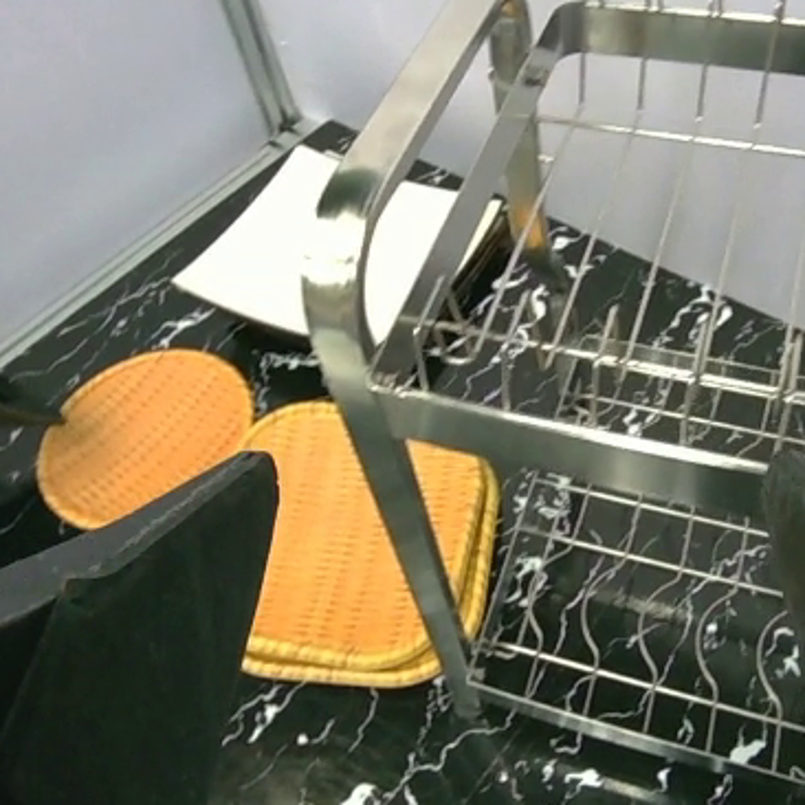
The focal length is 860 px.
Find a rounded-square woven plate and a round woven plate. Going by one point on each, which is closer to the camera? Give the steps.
Rounded-square woven plate: pixel (335, 605), depth ≈ 60.4 cm
Round woven plate: pixel (150, 423), depth ≈ 73.6 cm
Compare the depths: 60.4 < 73.6
Closer to the camera: rounded-square woven plate
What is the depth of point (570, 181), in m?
0.820
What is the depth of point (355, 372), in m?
0.296
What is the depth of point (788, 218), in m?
0.684
